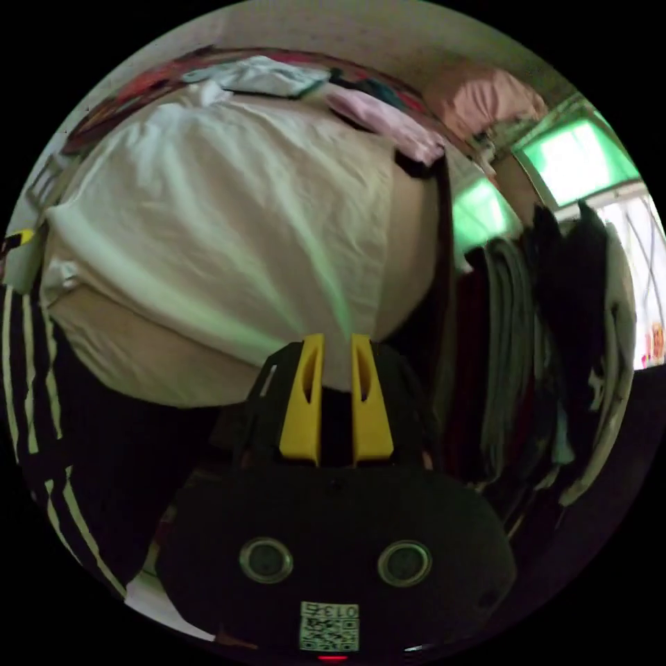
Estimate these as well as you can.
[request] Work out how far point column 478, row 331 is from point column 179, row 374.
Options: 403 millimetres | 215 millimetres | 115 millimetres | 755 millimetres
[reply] 403 millimetres
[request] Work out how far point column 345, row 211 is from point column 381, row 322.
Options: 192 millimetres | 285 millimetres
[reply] 192 millimetres
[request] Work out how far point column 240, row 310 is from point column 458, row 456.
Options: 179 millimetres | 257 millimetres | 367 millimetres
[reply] 367 millimetres
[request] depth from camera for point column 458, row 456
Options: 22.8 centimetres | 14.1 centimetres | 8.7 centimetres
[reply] 22.8 centimetres
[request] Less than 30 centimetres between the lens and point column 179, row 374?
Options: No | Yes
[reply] Yes
